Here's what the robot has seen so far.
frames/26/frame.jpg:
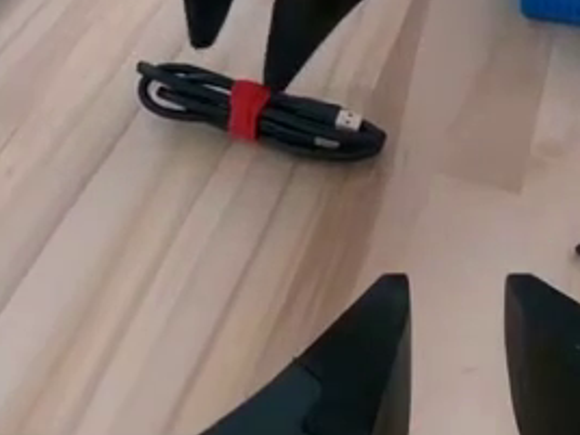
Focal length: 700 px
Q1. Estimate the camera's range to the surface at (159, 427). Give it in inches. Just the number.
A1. 11.5

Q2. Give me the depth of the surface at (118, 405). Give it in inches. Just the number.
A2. 11.8

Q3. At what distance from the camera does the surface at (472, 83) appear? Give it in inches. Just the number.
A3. 15.2

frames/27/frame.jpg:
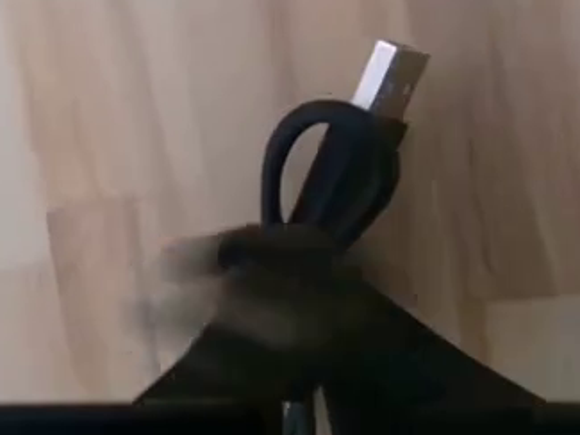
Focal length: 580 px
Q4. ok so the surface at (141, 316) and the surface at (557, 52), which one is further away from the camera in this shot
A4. surface at (141, 316)

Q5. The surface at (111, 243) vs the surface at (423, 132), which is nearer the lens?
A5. surface at (423, 132)

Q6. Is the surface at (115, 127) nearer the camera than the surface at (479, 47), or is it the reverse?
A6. surface at (479, 47)

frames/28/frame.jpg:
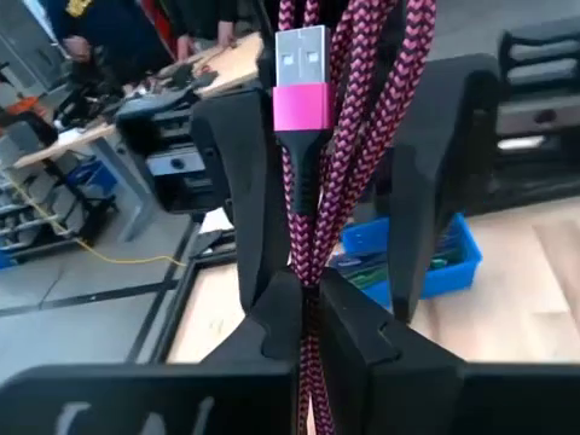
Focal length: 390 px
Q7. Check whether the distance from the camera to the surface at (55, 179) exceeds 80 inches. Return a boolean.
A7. True

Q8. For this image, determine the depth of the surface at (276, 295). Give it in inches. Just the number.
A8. 3.4

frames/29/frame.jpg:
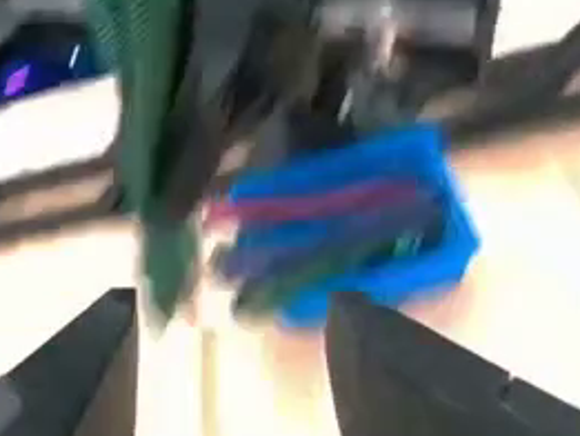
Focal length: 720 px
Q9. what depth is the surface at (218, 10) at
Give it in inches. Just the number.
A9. 9.0

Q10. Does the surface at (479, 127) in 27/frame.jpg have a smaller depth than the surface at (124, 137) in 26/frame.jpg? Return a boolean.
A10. True

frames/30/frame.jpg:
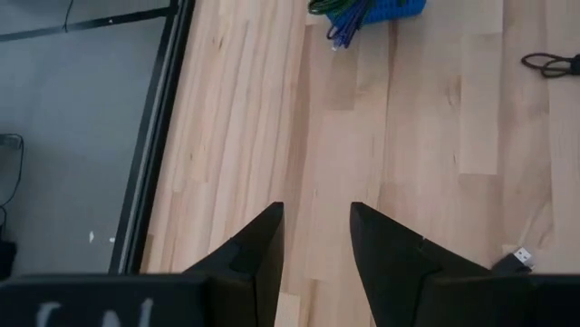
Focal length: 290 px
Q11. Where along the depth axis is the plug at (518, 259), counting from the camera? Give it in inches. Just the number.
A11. 12.5

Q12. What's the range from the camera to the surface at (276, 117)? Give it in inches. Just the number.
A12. 18.3

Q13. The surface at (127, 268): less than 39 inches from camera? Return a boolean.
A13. True

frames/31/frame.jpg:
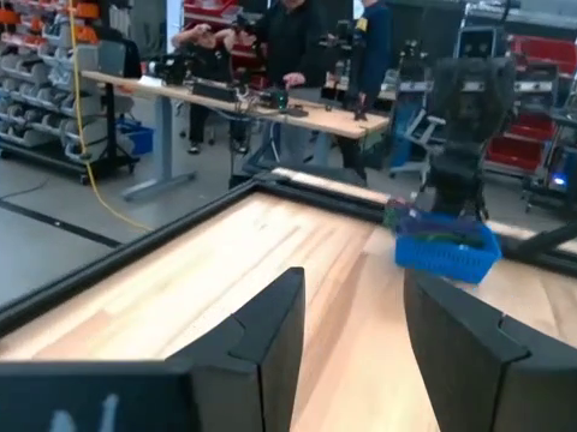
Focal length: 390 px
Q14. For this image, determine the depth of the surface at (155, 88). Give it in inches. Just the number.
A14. 89.5

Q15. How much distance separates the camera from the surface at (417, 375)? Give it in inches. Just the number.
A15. 14.6

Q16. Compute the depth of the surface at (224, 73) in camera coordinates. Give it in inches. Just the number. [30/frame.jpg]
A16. 20.6

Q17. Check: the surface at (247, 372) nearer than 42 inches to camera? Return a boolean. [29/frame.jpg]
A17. True

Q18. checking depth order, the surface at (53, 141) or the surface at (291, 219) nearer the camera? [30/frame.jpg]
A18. surface at (291, 219)

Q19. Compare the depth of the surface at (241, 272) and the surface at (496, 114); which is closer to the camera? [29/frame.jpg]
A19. surface at (241, 272)

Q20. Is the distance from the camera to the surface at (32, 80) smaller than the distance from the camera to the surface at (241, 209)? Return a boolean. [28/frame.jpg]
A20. False

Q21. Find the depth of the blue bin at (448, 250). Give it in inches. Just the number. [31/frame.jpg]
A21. 21.0

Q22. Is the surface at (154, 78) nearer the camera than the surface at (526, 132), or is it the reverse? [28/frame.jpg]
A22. surface at (526, 132)

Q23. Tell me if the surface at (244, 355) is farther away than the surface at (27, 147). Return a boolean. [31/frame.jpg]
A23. False

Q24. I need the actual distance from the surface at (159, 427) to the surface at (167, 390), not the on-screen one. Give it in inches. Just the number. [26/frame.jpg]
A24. 0.6

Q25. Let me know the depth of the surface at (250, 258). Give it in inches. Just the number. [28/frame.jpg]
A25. 4.3

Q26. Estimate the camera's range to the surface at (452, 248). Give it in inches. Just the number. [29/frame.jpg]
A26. 18.7

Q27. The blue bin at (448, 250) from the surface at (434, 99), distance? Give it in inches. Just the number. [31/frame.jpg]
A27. 8.3

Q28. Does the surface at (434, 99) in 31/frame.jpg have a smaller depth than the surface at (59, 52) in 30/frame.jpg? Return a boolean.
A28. True

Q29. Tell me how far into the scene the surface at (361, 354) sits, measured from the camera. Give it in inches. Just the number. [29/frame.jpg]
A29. 3.7

